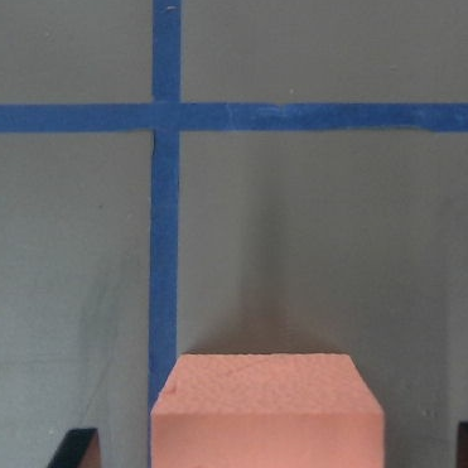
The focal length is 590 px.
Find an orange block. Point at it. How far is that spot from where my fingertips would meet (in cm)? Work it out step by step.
Where the fingertips would meet: pixel (274, 438), depth ≈ 16.0 cm
Orange block: pixel (269, 439), depth ≈ 15.0 cm
Ahead = object depth - fingertip depth = 15.0 - 16.0 = -1.0 cm
Right of the fingertips ≈ -0.2 cm
Down from the fingertips ≈ -0.3 cm
Distance = sqrt(ahead^2 + right^2 + down^2) = sqrt((-1.0)^2 + (-0.2)^2 + (-0.3)^2) = 1.1 cm
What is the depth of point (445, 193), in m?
0.199
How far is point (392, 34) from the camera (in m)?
0.198
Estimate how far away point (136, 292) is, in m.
0.207
